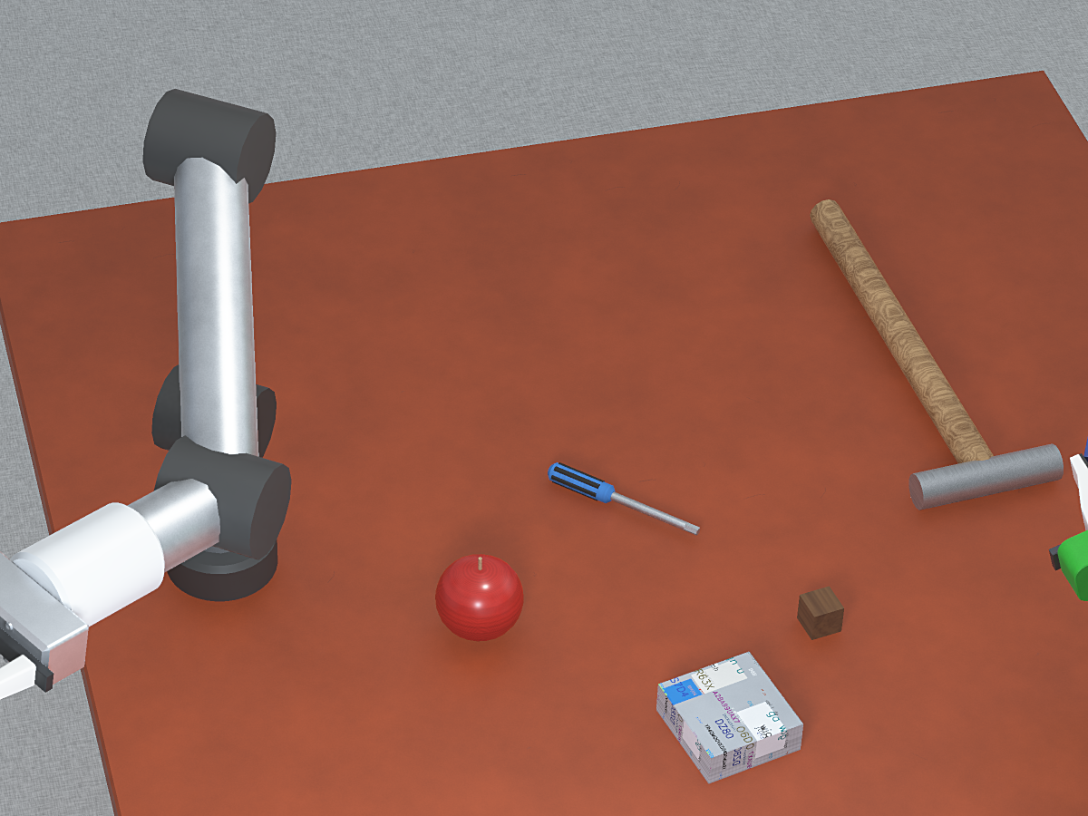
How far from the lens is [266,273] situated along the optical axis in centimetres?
262.5

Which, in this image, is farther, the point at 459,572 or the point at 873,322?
the point at 873,322

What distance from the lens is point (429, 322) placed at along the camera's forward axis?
2588mm

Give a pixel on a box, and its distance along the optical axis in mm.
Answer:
[729, 717], 2260 mm

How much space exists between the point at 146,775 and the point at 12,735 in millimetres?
1261

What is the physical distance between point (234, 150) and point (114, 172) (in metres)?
2.063

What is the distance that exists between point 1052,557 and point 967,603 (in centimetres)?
14.3

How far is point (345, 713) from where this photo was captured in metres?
2.291

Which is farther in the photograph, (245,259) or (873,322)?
(873,322)

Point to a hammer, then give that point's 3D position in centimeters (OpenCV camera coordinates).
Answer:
(930, 385), at (28.6, -1.6, 251.5)

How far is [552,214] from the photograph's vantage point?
2688 mm

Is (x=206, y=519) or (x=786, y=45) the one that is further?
(x=786, y=45)

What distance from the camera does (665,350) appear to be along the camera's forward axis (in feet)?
8.438

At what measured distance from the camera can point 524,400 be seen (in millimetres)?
2526

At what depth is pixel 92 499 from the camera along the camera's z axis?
243.6 cm

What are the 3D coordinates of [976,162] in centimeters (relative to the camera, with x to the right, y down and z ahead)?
(35.0, -19.9, 275.2)

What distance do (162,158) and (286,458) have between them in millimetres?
393

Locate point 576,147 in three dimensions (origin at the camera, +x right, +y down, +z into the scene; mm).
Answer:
(26, -211, 2752)

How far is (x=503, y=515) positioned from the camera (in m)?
2.435
